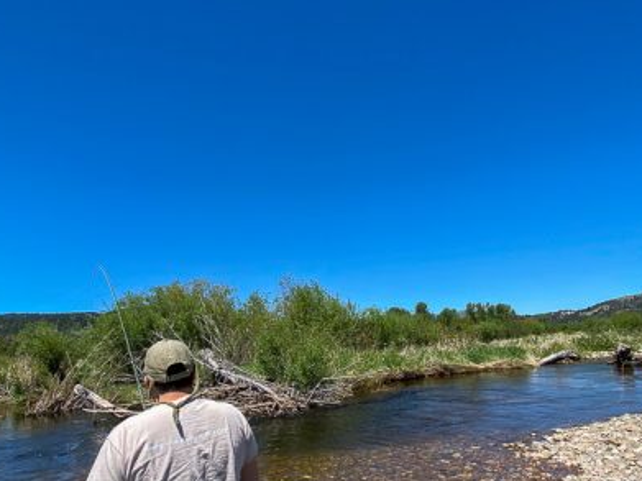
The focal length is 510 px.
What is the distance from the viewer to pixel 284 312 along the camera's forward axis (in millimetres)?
36666

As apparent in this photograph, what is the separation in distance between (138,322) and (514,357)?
26867 millimetres

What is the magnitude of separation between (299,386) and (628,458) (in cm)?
1394

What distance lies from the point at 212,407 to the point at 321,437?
13.0m

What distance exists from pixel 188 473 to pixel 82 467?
1218 centimetres

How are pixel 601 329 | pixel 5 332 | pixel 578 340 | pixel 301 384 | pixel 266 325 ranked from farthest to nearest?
pixel 601 329 > pixel 578 340 > pixel 5 332 > pixel 266 325 > pixel 301 384

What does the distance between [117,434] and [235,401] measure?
63.5 feet

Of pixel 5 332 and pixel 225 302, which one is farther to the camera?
pixel 5 332

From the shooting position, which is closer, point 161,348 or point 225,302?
point 161,348

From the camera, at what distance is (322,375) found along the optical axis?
21.9 meters

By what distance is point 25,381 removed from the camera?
27.9 metres

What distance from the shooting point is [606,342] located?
47009mm

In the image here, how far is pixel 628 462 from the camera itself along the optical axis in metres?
9.49

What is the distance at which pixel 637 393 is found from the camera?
20.8m

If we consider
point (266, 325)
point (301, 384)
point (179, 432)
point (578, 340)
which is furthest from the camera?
point (578, 340)

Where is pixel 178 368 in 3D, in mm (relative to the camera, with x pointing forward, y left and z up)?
(2984, 860, -787)

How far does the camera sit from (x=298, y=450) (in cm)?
1334

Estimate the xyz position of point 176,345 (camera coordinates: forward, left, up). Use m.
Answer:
(3.14, 0.91, -0.68)

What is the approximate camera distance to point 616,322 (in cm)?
7341

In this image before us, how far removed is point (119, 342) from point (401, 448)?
955 inches

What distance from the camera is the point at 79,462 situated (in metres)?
13.2

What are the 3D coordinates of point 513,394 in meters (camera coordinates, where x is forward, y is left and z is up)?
(21.87, -8.43, -6.92)

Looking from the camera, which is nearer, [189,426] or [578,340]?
[189,426]
